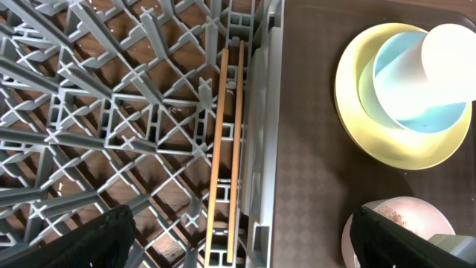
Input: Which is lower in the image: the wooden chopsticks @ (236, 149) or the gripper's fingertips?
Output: In the image, the gripper's fingertips appear lower than the wooden chopsticks @ (236, 149).
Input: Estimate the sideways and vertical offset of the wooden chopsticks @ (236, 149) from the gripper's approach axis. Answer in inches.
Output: Move the gripper 0.1 in left and 2.3 in down.
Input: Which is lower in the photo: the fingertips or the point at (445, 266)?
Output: In the photo, the point at (445, 266) appears lower than the fingertips.
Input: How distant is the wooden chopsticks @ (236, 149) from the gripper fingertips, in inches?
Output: Around 6.6 in, I'd say.
